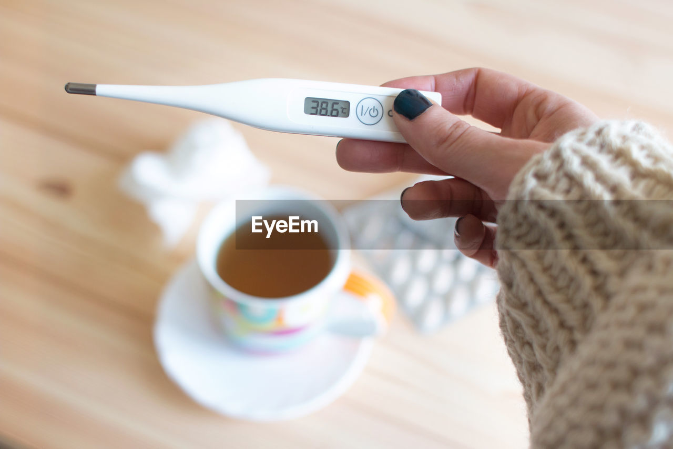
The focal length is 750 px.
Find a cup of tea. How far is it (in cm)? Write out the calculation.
Position in the image: (285, 273)
Edges: (202, 227), (385, 327)
Size in the image = √((385 − 202)² + (327 − 227)²) = 209 px
Actual size ≈ 10.4 cm
Depth = focal length × actual size ÷ size in the image = 750 × 10.4 ÷ 209 = 37.3 cm
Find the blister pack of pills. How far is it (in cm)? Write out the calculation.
Position in the image: (418, 263)
Edges: (351, 205), (473, 307)
Size in the image = √((473 − 351)² + (307 − 205)²) = 159 px
Actual size ≈ 8.7 cm
Depth = focal length × actual size ÷ size in the image = 750 × 8.7 ÷ 159 = 41.0 cm
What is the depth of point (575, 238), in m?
0.263
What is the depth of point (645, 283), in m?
0.237
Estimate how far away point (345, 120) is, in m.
0.313
